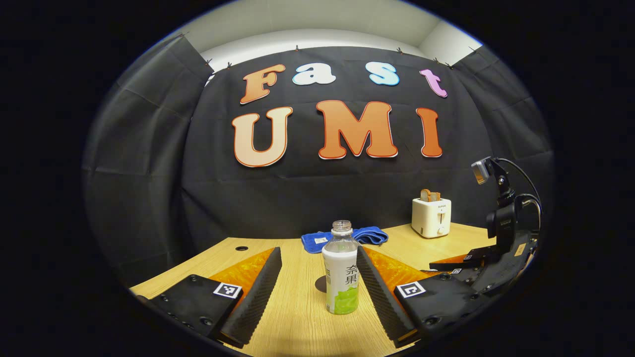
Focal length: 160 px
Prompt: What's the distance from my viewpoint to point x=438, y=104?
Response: Approx. 64.5 cm

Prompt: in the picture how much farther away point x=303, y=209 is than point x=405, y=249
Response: Approx. 21.5 cm

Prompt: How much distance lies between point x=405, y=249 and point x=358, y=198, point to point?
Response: Approx. 31.8 cm

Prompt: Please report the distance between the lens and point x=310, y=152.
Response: Approx. 65.0 cm

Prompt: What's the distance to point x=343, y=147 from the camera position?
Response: Approx. 64.6 cm

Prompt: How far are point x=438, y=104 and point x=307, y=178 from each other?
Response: Approx. 94.1 cm

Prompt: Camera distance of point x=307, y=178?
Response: Approx. 64.8 cm

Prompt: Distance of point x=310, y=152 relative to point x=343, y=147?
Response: Approx. 14.2 cm

